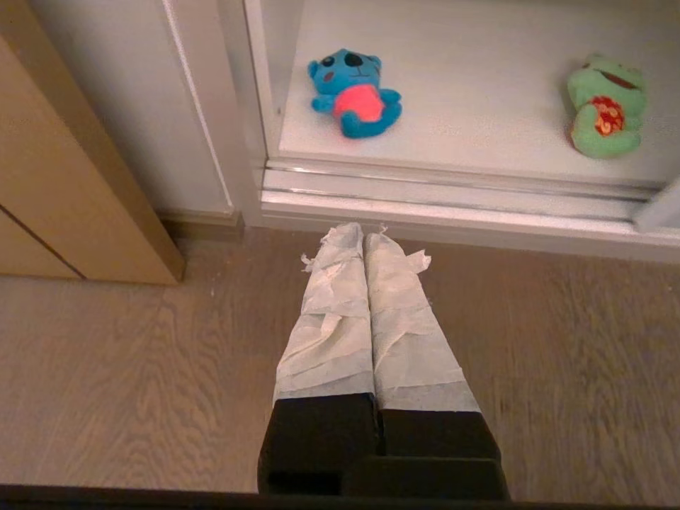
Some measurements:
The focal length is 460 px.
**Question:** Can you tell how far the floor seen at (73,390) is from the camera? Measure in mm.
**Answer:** 685

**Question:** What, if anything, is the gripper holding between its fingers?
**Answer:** Nothing.

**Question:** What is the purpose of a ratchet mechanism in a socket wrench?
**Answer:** It allows the wrench to turn a fastener in one direction while moving freely in the other, so that the tool need not be repositioned after each stroke.

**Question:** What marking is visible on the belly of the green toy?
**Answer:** A red patch with a yellowish pattern.

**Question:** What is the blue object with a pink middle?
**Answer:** A stuffed animal toy.

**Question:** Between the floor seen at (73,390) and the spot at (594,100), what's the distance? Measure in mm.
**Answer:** 960

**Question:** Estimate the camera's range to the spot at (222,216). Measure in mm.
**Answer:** 762

